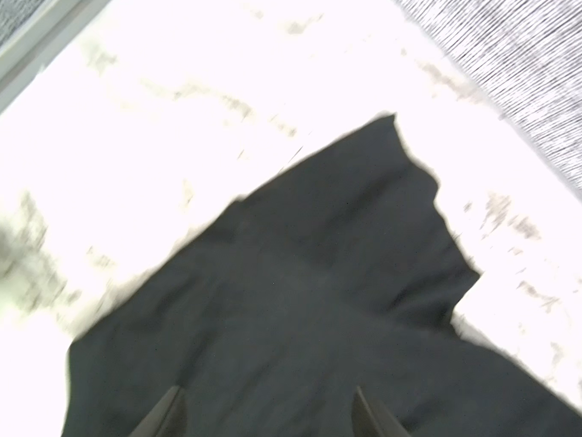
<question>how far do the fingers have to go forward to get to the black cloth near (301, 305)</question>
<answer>4.8 inches</answer>
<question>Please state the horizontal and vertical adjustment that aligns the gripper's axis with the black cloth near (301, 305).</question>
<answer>1.1 inches right, 2.5 inches down</answer>
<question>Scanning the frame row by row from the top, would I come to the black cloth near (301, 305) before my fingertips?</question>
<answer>yes</answer>
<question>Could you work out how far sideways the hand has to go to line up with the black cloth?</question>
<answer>1.1 inches right</answer>
